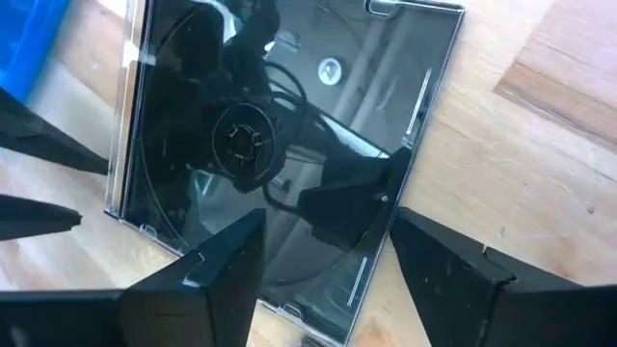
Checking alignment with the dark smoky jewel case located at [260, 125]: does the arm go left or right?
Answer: left
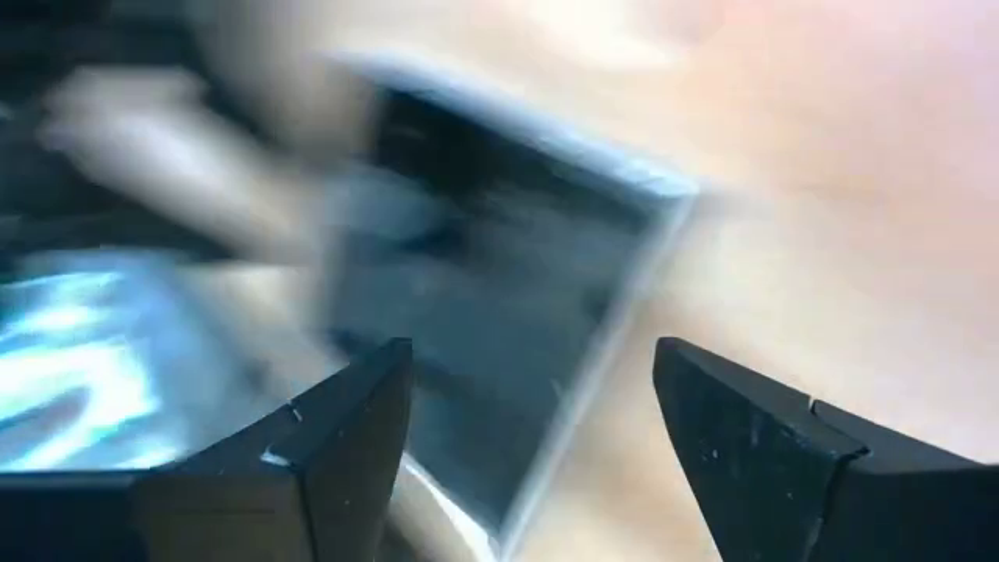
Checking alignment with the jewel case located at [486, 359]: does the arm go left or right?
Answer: left
